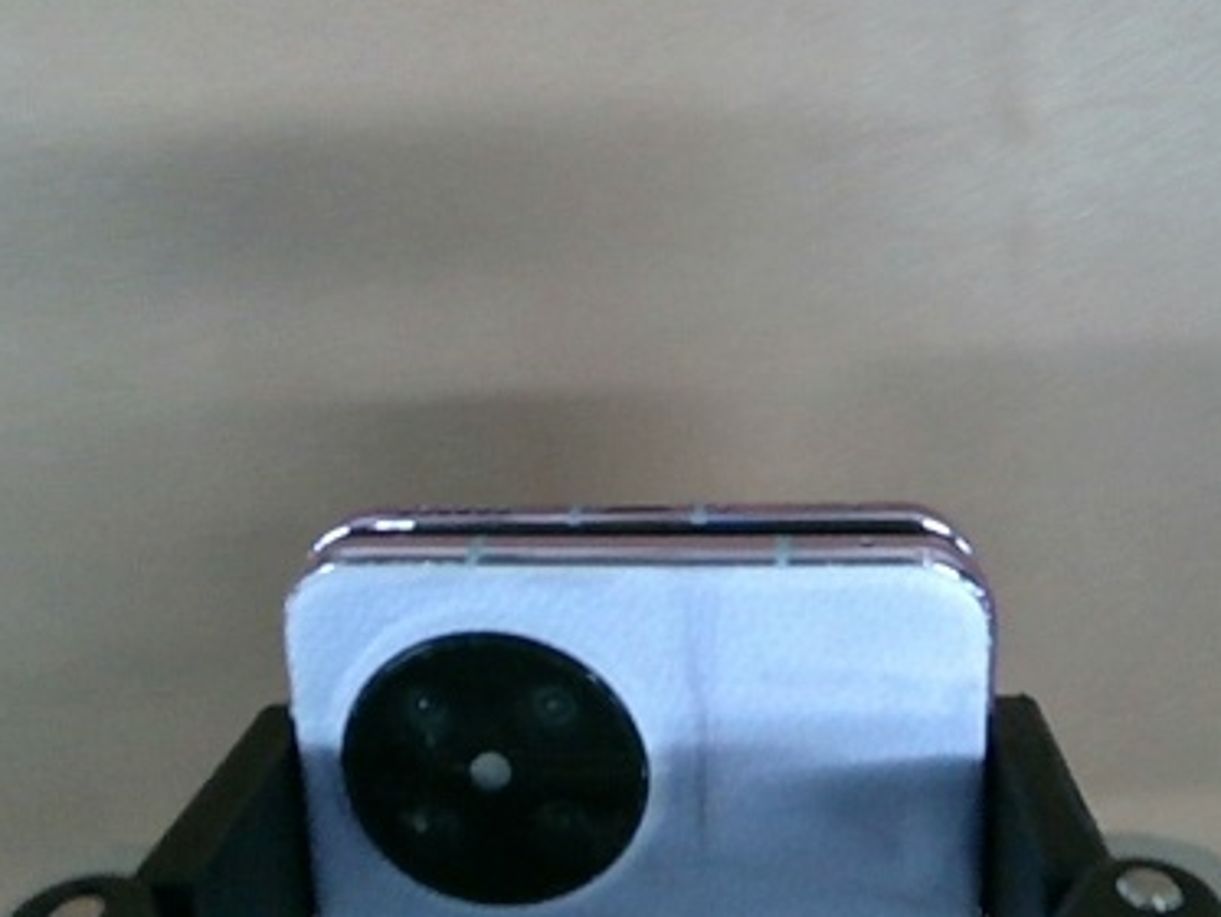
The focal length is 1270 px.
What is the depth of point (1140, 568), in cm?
24.8
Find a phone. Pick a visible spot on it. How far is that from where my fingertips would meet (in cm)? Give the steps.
Where the fingertips would meet: pixel (651, 735), depth: about 16.4 cm
Phone: pixel (649, 761), depth: about 13.4 cm
Ahead = object depth - fingertip depth = 13.4 - 16.4 = -3.0 cm
Right of the fingertips: about 0.2 cm
Down from the fingertips: about -0.8 cm
Total distance = sqrt(ahead^2 + right^2 + down^2) = sqrt((-3.0)^2 + 0.2^2 + (-0.8)^2) = 3.1 cm
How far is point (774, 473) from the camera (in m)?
0.248
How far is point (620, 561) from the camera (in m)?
0.131
